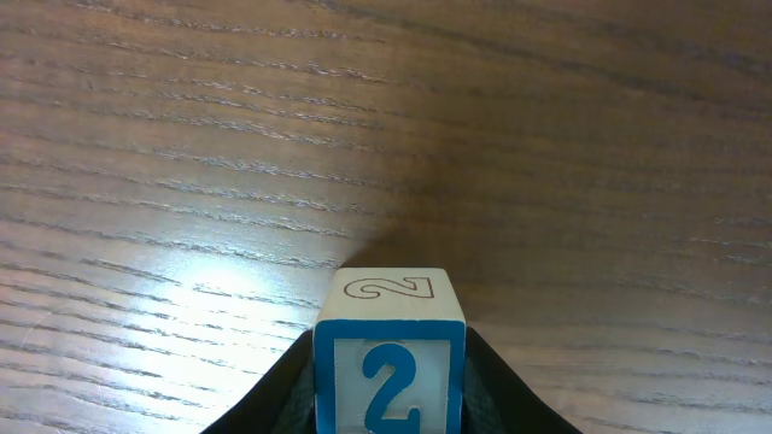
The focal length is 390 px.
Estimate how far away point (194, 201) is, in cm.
10.5
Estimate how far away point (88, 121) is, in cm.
10.2
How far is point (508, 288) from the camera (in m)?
0.107
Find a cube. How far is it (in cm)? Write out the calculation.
Pixel: (390, 330)
Edge pixels: (314, 351), (463, 351)
Span in the image = 463 - 314 = 149 px
Actual span ≈ 3.0 cm
Distance from the camera = focal length · actual span / span in the image = 390 · 3.0 / 149 = 7.9 cm
